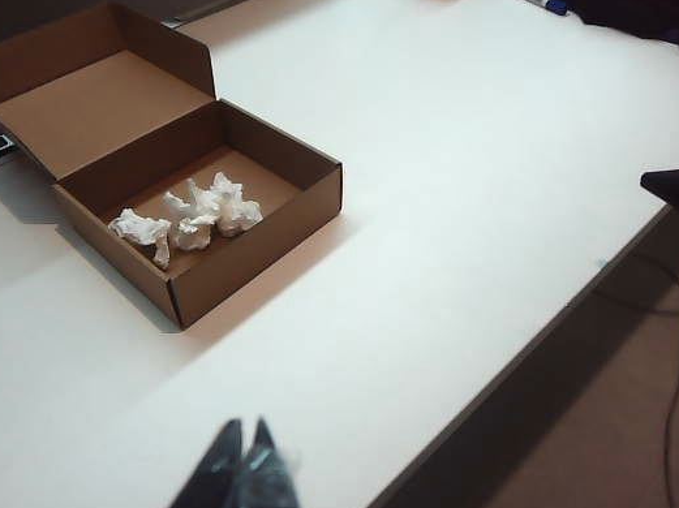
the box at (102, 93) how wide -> Around 8.6 in across.
